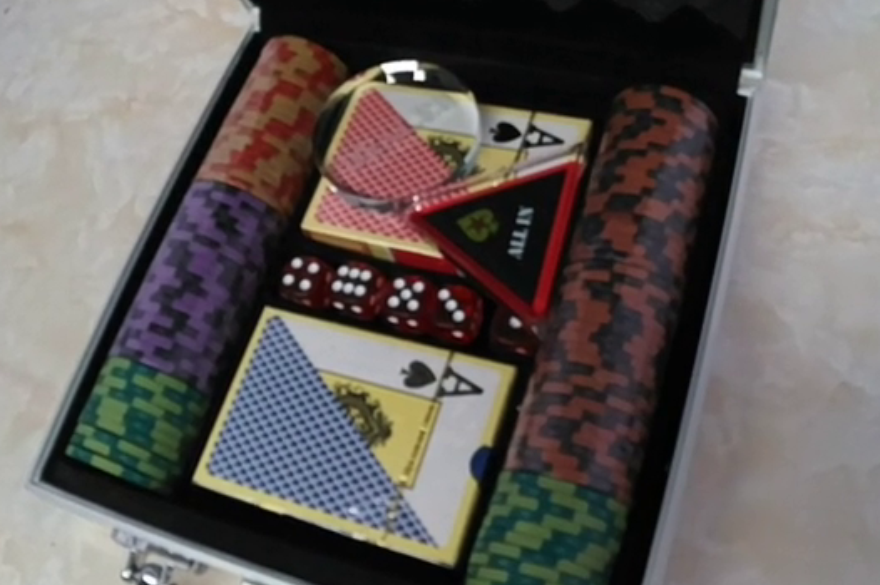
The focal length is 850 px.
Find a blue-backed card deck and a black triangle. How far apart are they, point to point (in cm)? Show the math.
Blue-backed card deck: pixel (355, 432), depth ~ 26.4 cm
Black triangle: pixel (501, 234), depth ~ 28.0 cm
Gap across the image ~ 7.8 cm
Depth gap = 28.0 - 26.4 = 1.6 cm
Distance = sqrt(gap across the image**2 + depth gap**2) = sqrt(7.8**2 + 1.6**2) = 8.0 cm
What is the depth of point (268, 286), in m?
0.298
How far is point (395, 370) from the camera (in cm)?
27.1
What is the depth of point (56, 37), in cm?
40.5
